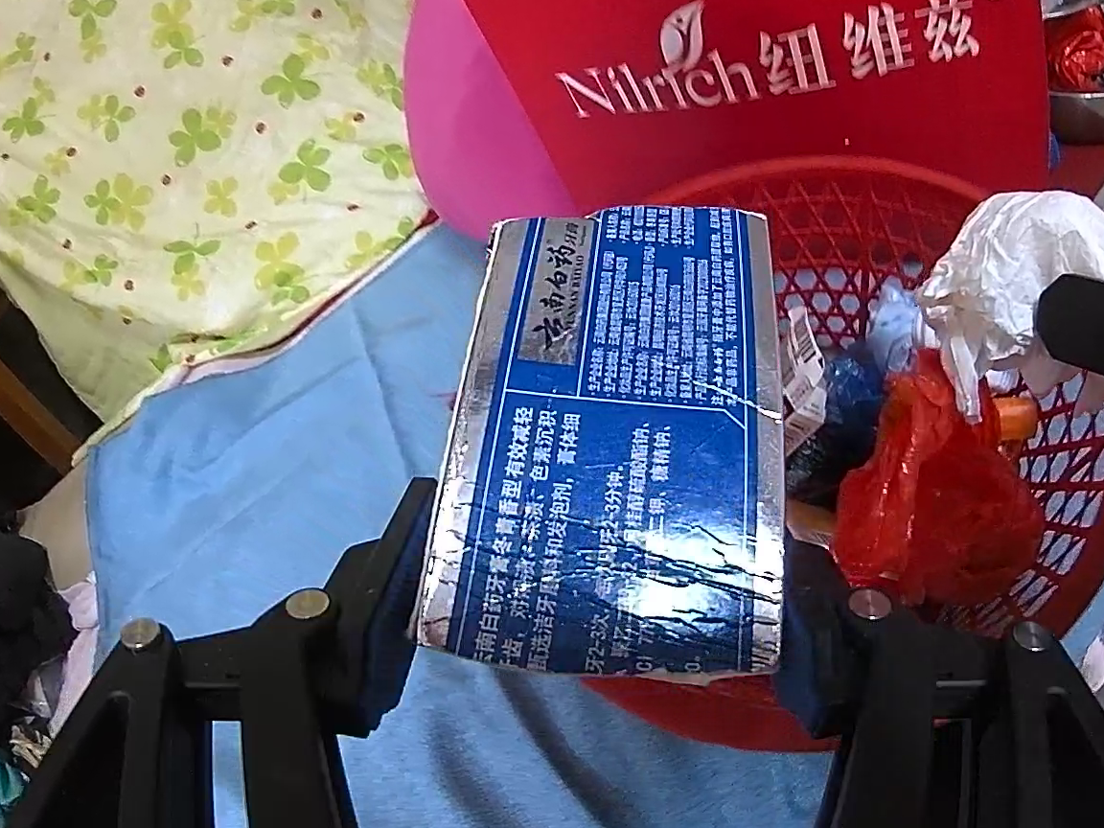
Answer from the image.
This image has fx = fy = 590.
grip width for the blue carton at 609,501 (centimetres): 5
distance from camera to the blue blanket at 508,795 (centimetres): 23
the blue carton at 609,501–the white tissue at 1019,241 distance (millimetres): 102
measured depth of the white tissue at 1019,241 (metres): 0.10
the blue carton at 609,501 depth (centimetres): 9
